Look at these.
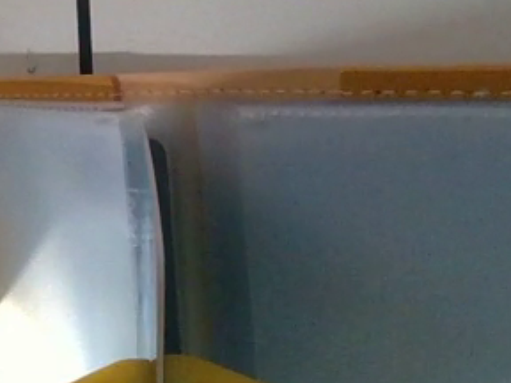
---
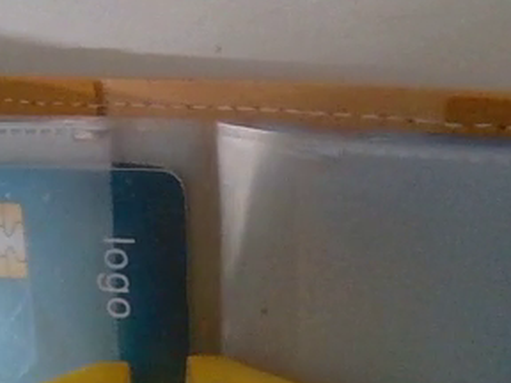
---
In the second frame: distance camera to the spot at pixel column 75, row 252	3.6 inches
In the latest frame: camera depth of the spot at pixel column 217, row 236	3.6 inches
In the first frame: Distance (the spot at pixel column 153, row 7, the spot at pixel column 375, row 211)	2.2 inches
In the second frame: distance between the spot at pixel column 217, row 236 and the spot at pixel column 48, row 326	1.1 inches
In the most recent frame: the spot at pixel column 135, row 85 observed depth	3.7 inches
